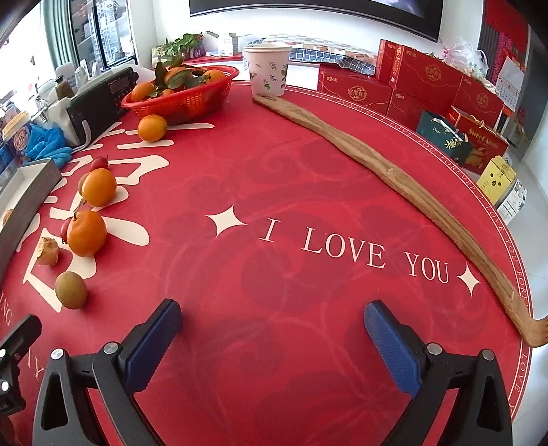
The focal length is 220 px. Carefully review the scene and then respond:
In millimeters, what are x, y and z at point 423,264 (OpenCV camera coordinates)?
(104, 27, 126)

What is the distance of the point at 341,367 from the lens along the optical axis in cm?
9.0

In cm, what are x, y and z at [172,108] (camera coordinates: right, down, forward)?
(-11.6, -13.4, 21.1)

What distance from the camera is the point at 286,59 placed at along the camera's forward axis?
25.6 cm

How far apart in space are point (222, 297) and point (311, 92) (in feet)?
1.133

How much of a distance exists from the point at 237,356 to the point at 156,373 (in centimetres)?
4.6

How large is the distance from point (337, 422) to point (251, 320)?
0.235 ft

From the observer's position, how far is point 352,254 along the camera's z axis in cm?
13.2

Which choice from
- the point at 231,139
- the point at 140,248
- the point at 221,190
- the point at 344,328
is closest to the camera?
the point at 344,328

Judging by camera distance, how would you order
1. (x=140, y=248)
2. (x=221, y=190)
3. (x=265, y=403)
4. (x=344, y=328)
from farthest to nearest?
(x=221, y=190)
(x=140, y=248)
(x=344, y=328)
(x=265, y=403)

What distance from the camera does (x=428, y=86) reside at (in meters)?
0.813

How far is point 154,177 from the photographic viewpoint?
0.591 ft

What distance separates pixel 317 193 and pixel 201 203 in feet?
0.287

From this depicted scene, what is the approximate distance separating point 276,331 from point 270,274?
33 mm

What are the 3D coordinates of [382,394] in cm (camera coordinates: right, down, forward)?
(5.7, 8.7, 7.8)

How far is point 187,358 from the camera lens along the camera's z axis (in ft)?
0.302

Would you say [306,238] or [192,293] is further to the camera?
[306,238]

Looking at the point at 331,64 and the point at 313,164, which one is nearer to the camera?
the point at 313,164

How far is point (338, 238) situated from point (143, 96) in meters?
0.301

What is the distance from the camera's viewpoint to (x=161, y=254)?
13.0 cm

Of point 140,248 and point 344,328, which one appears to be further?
point 140,248

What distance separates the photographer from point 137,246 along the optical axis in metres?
0.133

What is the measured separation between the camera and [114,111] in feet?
0.907
